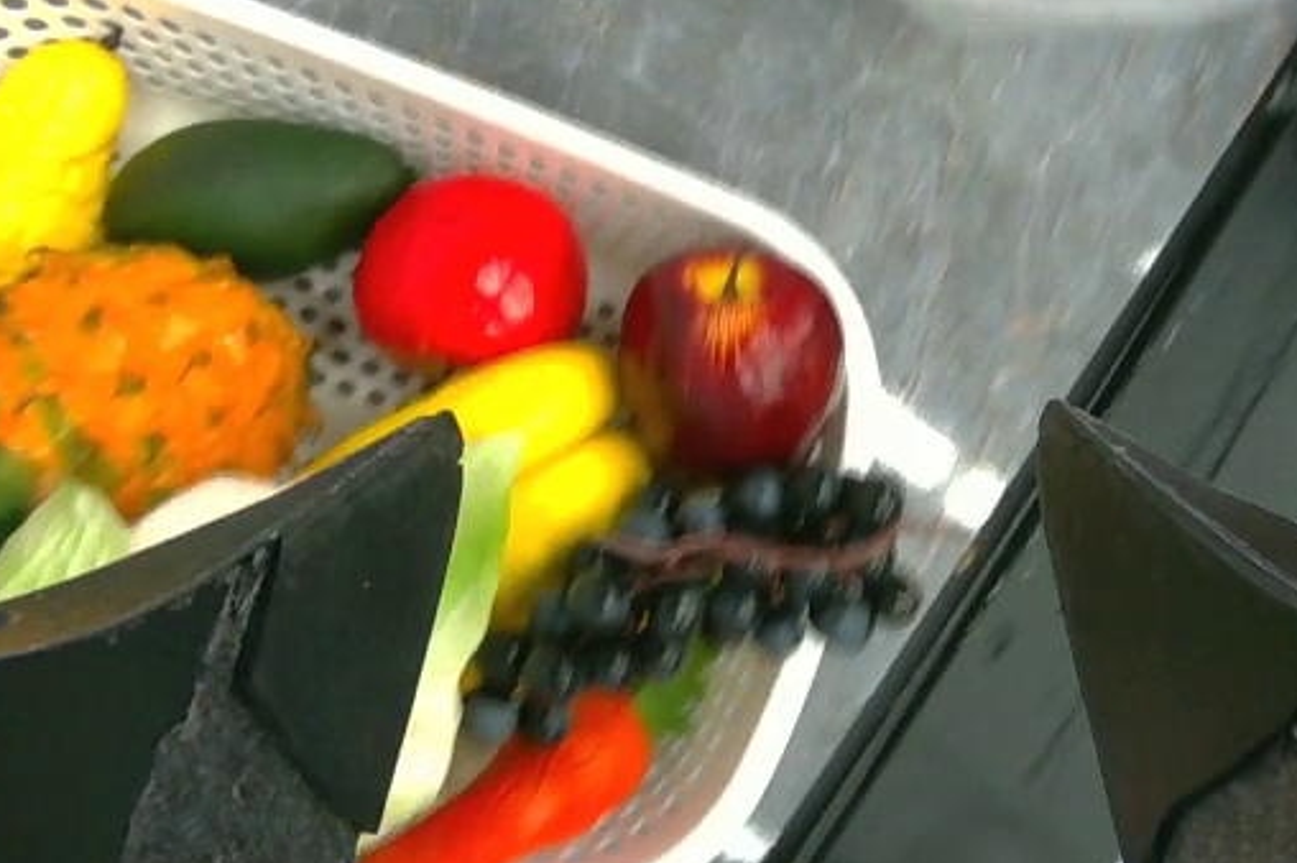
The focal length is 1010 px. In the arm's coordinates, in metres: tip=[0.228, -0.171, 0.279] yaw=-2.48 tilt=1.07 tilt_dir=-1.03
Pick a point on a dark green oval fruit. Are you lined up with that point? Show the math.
Dark green oval fruit: at (279, 195)
Going straight down, the gripper lands at: (627, 463)
Offset right in the picture ≈ -0.119 m
Offset up in the picture ≈ 0.089 m
Picture right, in the arm's axes = (cos(yaw), sin(yaw)) = (cos(-2.48), sin(-2.48)) = (-0.789, -0.614)
Picture up, in the arm's axes = (-sin(yaw), cos(yaw)) = (0.614, -0.789)
Move = offset right × picture right + offset up × picture up = -0.119 × (-0.789, -0.614) + 0.089 × (0.614, -0.789) = (0.149, 0.003) m
Goal = tip + move = (0.228, -0.171) + (0.149, 0.003) = (0.377, -0.168) m
Length of the move = √(0.149² + 0.003²) = 0.149 m
Lined up (within 0.02 m)? 0.149 ≥ 0.02, so no
